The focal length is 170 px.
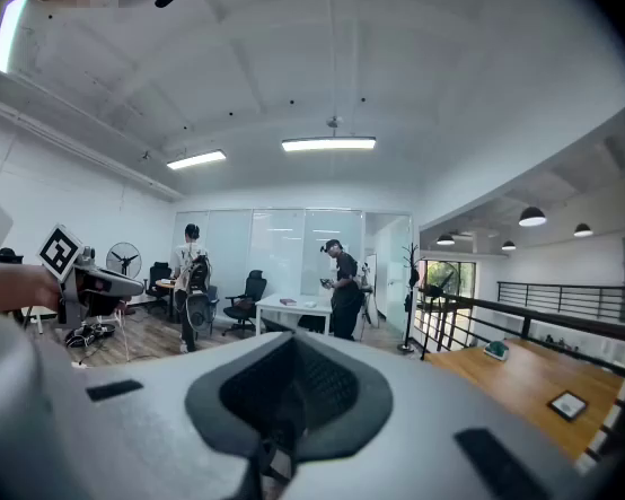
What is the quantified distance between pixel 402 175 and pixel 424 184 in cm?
48.2

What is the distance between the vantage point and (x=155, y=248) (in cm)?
297.8

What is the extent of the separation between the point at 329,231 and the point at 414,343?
253.9 cm

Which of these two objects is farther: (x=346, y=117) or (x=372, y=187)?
(x=372, y=187)

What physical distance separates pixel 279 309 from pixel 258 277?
3.162 feet

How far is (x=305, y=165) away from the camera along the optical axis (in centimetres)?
324.7

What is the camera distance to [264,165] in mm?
3312

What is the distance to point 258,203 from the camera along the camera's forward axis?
3.230 m

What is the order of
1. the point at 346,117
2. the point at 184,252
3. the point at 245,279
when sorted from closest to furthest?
the point at 184,252
the point at 346,117
the point at 245,279

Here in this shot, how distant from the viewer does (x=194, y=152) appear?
2.890 meters

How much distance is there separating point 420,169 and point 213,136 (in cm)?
402.4

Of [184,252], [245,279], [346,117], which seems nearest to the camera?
[184,252]

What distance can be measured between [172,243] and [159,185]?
1.428 metres

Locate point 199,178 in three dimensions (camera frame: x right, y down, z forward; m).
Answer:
(-2.708, -1.741, 3.418)

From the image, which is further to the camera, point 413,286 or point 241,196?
point 241,196

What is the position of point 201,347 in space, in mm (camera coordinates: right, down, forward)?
(-1556, 1402, 1937)

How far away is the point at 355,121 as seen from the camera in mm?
2378

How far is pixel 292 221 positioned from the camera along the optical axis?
123.73 inches

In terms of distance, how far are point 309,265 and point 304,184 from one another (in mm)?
1583

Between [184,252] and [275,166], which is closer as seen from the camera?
[184,252]

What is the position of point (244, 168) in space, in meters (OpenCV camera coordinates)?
(-1.470, -1.796, 3.342)

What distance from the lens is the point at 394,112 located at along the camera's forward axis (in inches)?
83.52

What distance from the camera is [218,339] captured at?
226.6cm
